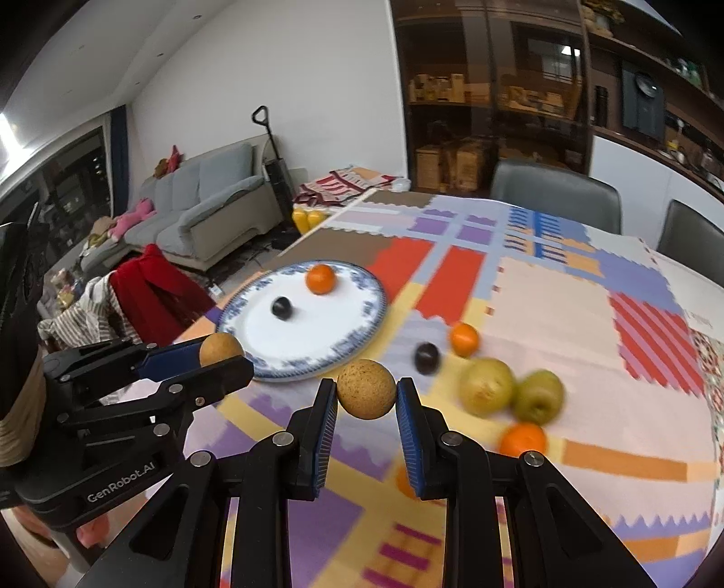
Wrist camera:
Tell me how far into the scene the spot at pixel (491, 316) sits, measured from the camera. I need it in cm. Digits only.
30.9
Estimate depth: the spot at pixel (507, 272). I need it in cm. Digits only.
37.1
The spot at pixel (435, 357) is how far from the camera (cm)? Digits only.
25.2
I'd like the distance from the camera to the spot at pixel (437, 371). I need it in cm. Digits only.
26.2
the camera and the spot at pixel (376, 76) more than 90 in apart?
No.
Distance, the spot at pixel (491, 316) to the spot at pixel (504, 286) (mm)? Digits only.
67
